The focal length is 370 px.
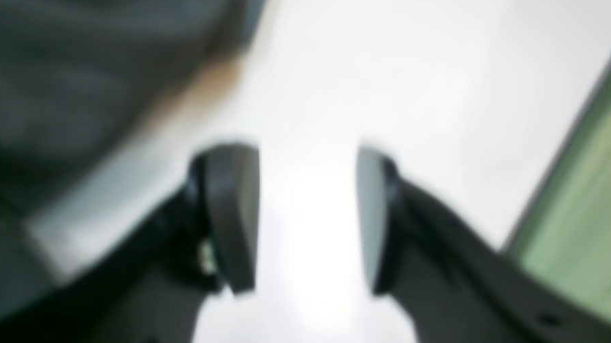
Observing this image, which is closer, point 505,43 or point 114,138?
point 114,138

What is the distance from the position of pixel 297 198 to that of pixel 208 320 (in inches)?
2.65

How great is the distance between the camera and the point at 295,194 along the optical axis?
16.3 centimetres

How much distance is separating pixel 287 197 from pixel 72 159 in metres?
0.08

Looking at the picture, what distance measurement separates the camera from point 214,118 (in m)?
0.14

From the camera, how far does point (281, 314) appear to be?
0.581 feet

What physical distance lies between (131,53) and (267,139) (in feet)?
0.18

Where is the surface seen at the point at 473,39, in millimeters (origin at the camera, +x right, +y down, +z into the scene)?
(80, -62, 179)

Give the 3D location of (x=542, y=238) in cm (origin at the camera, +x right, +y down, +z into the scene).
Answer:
(15.4, 4.4, 23.7)

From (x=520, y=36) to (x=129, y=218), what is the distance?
0.20 metres

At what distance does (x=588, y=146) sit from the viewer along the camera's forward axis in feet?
0.76

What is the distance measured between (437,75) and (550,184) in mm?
120

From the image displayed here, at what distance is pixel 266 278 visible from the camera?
0.552 ft

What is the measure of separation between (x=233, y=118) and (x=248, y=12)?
1.51 inches

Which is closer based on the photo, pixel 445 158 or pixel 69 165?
pixel 69 165

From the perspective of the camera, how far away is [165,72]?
0.13 m

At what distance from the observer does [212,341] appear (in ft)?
0.55

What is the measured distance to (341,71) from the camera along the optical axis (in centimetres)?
15.7

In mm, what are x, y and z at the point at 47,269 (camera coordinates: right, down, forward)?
(-91, 35, 129)

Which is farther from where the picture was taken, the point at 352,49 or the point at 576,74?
the point at 576,74

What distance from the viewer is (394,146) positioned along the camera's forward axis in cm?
17.7
